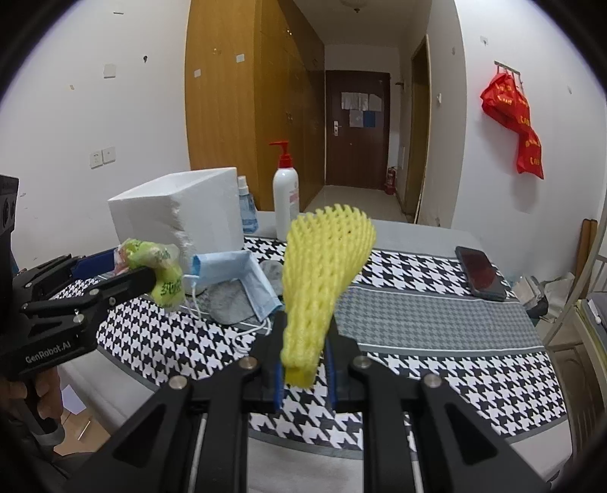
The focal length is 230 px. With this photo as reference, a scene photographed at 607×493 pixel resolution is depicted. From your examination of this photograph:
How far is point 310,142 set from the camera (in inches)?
103.96

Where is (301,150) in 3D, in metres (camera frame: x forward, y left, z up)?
(2.364, 0.024, 1.186)

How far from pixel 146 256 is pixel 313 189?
10.496 feet

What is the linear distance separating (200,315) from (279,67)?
1.99 meters

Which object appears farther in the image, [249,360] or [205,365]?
[205,365]

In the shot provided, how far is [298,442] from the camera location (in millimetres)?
155

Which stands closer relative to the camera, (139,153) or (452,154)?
(139,153)

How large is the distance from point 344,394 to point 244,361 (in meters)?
0.04

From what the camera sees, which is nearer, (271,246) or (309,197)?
(271,246)

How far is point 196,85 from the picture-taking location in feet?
3.91

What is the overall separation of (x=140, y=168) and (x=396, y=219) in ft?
8.46

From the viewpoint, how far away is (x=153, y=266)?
5.23 inches

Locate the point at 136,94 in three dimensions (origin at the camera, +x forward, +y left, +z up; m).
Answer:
(0.858, 1.013, 0.990)

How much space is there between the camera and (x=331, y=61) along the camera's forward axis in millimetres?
2741

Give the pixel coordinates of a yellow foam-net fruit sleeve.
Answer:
(323, 281)

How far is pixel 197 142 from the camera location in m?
1.44

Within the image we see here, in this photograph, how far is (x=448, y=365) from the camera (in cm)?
20.9

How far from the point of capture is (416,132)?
215.9 cm
